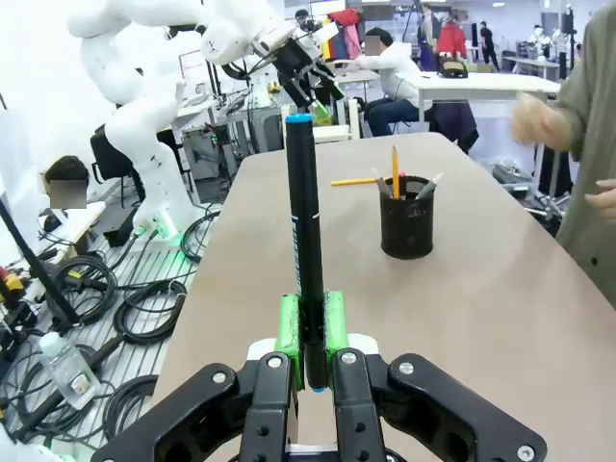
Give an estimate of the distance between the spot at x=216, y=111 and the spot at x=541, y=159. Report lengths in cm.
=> It's about 247 cm.
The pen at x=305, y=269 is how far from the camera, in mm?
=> Close to 133 mm.
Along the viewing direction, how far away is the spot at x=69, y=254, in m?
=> Its depth is about 0.86 m.
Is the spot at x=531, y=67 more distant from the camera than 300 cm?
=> Yes.
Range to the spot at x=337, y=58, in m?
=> It's roughly 3.78 m from the lens.
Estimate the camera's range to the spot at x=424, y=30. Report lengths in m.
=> It's 4.60 m away.
